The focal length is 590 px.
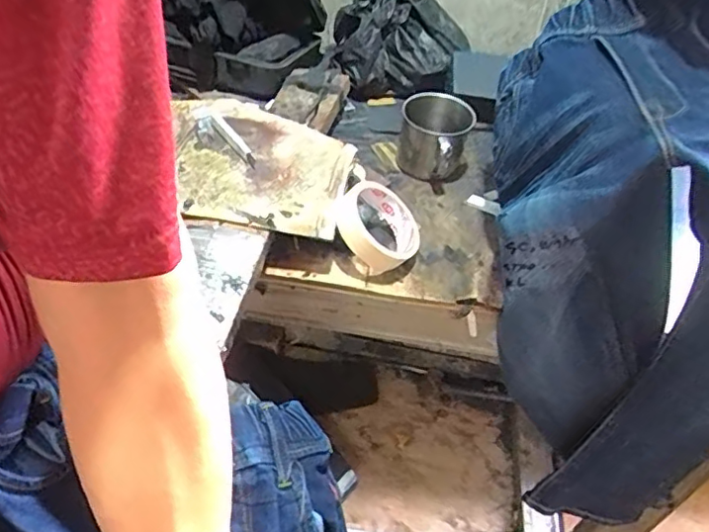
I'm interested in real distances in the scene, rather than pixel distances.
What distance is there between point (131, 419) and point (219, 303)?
0.232 m

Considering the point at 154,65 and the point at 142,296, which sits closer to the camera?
the point at 154,65

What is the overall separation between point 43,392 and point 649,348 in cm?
50.7

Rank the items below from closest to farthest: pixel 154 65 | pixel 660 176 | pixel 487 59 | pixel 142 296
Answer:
pixel 154 65, pixel 142 296, pixel 660 176, pixel 487 59

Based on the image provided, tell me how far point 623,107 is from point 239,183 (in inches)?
13.90

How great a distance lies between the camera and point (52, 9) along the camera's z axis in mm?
190

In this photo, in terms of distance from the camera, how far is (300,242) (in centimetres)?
60.9

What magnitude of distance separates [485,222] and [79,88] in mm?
532

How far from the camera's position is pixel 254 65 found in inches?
31.01

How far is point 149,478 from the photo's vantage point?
0.928ft

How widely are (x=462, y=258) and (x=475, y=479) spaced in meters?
0.858

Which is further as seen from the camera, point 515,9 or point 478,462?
point 478,462

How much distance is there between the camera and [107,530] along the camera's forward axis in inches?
11.57

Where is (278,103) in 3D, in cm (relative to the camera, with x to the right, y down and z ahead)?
(-9.9, -21.1, 75.6)

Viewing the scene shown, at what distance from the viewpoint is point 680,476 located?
0.652m

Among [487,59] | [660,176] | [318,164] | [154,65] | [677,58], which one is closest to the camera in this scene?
[154,65]

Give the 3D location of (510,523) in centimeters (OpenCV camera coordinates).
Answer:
(32.5, 53.9, 125.5)

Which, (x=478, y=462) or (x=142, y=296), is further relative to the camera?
(x=478, y=462)

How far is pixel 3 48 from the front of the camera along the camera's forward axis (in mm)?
191

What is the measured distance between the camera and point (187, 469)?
291 mm

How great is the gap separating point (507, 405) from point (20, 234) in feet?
4.181

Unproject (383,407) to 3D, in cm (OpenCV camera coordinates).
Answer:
(6.8, 34.3, 142.9)

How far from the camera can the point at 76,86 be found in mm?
201
